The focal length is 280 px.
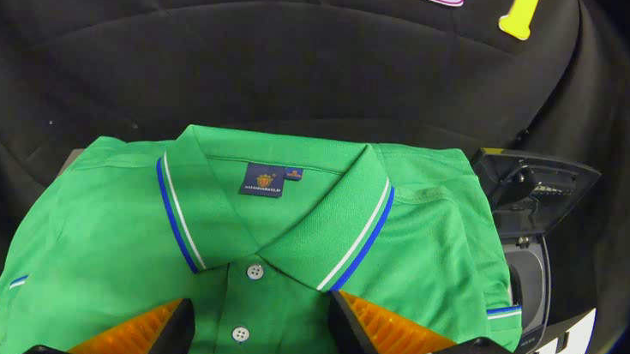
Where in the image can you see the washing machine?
(531, 276)

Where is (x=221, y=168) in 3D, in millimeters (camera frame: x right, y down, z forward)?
(-64, -7, 186)

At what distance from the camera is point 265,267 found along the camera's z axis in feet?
0.472

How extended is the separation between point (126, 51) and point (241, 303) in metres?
0.625

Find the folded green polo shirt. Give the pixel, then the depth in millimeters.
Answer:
[100,251], 134 millimeters

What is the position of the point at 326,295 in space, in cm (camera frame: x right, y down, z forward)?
(0.8, 7.2, 13.9)

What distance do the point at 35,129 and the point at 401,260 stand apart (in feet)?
3.138

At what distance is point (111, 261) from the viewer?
0.132 m

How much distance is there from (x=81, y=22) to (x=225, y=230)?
62.4 centimetres

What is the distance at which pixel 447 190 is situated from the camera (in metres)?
0.201

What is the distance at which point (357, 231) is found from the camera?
0.161 m

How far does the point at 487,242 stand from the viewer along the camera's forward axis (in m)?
0.174

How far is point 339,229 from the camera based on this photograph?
16.0 centimetres

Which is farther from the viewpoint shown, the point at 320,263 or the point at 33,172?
the point at 33,172

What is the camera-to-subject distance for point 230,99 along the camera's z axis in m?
0.628

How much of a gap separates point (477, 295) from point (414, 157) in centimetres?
13.5

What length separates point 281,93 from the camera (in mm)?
644

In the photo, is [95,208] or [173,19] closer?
[95,208]
